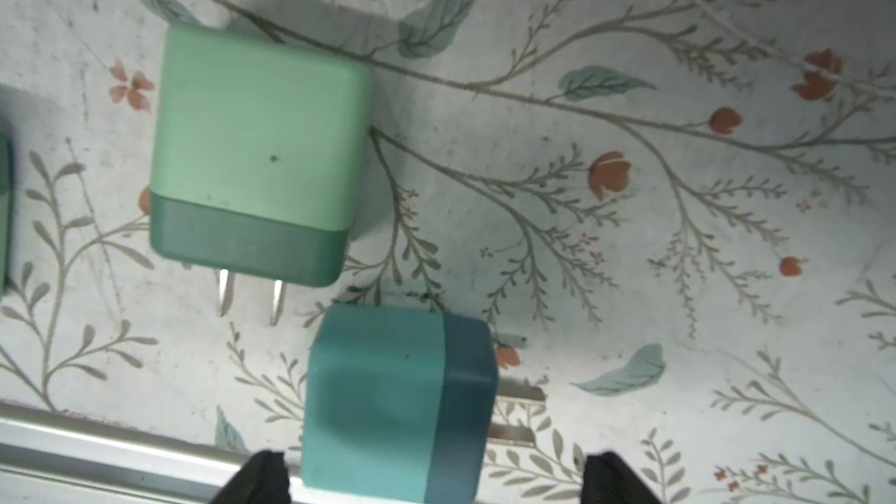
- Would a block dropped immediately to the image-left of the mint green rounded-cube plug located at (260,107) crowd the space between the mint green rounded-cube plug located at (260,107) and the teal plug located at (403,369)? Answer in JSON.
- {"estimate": "no"}
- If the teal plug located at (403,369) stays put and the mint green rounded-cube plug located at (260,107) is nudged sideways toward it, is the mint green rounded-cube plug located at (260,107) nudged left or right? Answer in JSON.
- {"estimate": "right"}
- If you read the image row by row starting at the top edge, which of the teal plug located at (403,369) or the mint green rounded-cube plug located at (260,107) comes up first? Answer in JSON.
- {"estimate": "the mint green rounded-cube plug"}
